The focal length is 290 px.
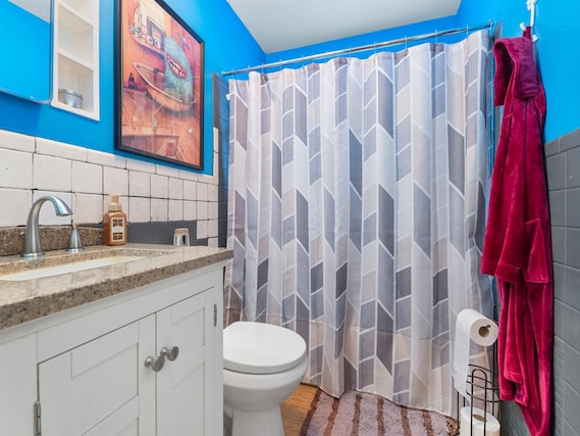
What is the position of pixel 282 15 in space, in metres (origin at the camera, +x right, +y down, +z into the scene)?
(-0.05, -1.38, 2.02)

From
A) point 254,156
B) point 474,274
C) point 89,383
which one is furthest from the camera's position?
point 254,156

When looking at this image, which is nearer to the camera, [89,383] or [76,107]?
[89,383]

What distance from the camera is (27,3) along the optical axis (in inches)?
34.8

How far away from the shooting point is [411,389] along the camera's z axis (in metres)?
1.53

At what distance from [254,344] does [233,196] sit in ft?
2.98

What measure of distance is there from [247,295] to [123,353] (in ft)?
4.12

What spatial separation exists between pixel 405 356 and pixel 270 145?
139 cm

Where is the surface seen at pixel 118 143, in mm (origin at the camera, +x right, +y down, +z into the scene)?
(-683, -297, 1170)

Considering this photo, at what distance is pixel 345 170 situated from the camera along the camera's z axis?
1.63 m

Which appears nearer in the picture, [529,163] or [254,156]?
[529,163]

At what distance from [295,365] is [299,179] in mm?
981

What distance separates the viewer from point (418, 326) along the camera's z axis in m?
1.51

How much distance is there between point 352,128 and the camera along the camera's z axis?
5.34 feet

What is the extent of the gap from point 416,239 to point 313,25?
66.2 inches

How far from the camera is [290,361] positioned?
1155 millimetres

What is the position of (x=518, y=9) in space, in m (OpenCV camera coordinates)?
(0.86, -0.78, 1.12)

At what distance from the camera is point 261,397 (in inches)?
44.3

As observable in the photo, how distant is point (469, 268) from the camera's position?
4.57 ft

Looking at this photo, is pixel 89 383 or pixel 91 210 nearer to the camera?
pixel 89 383

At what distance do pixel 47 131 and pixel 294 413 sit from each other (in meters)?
1.62

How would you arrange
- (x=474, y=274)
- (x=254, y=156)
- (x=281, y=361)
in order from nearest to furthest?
(x=281, y=361) → (x=474, y=274) → (x=254, y=156)

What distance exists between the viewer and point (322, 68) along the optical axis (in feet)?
5.46
